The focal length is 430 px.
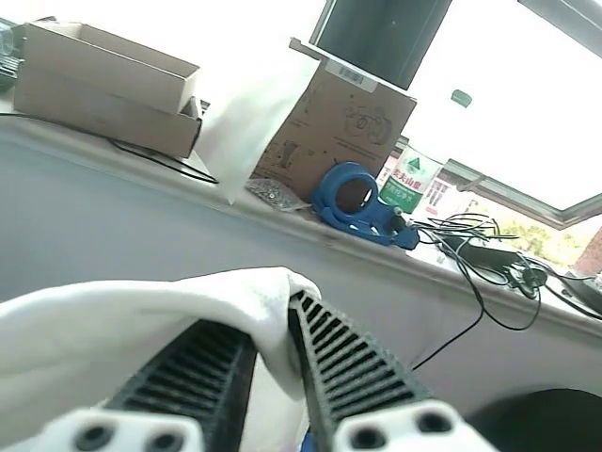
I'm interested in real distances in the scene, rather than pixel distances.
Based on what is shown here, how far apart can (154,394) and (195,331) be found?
0.022 m

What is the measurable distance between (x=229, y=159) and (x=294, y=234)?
0.469ft

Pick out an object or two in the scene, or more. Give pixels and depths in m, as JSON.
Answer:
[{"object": "open cardboard box", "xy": [104, 61], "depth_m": 0.543}]

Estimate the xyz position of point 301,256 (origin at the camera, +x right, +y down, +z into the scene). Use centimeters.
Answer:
(0.6, 5.3, 64.0)

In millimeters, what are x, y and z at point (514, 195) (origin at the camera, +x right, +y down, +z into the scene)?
(547, -66, 1086)

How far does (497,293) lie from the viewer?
72.8cm

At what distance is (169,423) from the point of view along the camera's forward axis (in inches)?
2.96

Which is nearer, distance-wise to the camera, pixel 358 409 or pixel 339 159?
pixel 358 409

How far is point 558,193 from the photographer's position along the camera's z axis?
1107 mm

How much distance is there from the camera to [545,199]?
110.7 centimetres

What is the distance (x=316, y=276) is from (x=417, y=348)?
248 millimetres

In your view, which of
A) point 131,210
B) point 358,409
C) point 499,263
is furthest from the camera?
point 499,263

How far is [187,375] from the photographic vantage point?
9.3 cm

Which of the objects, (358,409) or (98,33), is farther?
(98,33)

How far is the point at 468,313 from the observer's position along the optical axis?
748 millimetres

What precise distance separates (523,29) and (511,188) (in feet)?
1.210

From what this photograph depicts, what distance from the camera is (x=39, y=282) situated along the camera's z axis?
0.557 m

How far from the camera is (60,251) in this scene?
1.807 feet
